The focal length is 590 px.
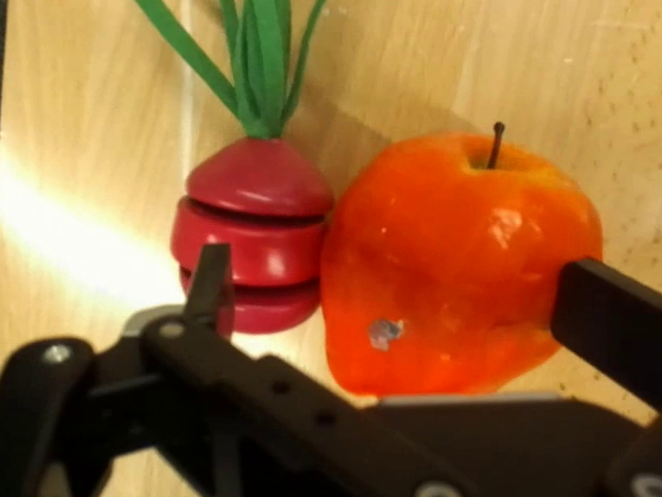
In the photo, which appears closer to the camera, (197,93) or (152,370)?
(152,370)

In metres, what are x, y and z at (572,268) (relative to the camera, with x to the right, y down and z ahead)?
(0.058, 0.005, 0.143)

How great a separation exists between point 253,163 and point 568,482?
4.90 inches

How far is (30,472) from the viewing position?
75 millimetres

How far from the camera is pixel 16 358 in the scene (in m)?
0.098

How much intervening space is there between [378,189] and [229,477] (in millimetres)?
87

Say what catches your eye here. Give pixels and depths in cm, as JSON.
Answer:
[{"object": "sliced red radish", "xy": [253, 243], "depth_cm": 16.8}, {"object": "orange-red pepper-like fruit", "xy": [456, 227], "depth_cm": 14.4}]

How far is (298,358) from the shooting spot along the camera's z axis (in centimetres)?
23.1

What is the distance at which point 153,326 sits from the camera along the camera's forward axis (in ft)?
0.354

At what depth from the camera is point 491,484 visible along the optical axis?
7.7cm

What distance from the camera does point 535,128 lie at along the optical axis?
205 mm

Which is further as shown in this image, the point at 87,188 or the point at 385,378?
the point at 87,188

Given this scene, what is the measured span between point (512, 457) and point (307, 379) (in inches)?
1.20

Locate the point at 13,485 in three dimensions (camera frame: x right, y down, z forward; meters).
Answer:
(-0.040, 0.030, 0.073)

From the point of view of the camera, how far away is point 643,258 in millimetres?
212

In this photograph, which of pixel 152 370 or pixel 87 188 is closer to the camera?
pixel 152 370

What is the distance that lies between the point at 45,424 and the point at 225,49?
0.157 m

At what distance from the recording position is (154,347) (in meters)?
0.102
